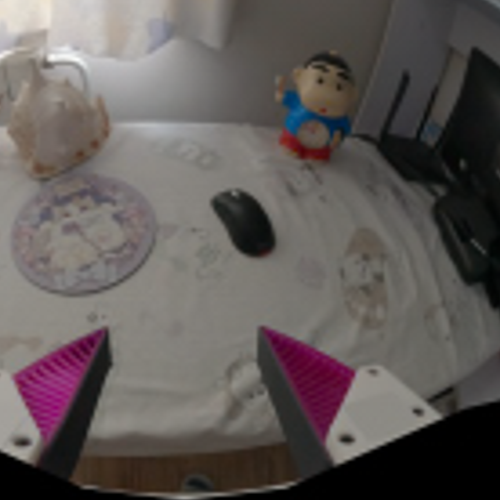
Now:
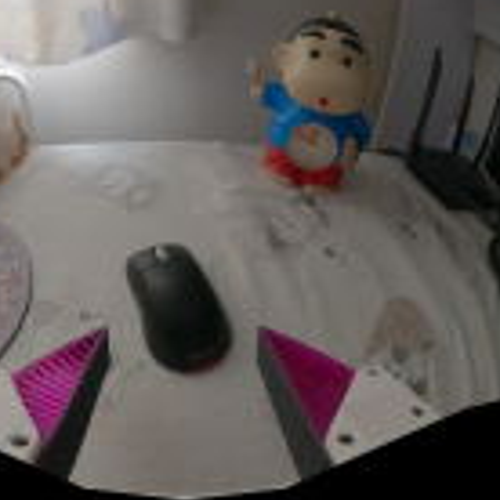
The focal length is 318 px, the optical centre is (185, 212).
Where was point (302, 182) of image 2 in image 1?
[305, 156]
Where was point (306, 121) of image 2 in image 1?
[310, 119]
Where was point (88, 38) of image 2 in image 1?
[151, 40]
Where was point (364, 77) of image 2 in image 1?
[349, 96]
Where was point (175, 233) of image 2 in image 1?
[234, 184]
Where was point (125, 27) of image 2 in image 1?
[172, 29]
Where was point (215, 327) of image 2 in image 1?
[269, 232]
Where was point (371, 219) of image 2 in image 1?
[348, 181]
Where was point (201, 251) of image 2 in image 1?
[254, 193]
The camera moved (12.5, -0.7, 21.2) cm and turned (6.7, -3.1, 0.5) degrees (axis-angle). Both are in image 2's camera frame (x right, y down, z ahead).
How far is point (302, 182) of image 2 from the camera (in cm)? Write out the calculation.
Same point in image 1: (305, 156)
Lens distortion: too large to triangulate
Depth by eye ≈ 39.8 cm
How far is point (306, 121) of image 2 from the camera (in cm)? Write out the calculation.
Same point in image 1: (310, 119)
Lens distortion: too large to triangulate
Depth by eye ≈ 34.4 cm
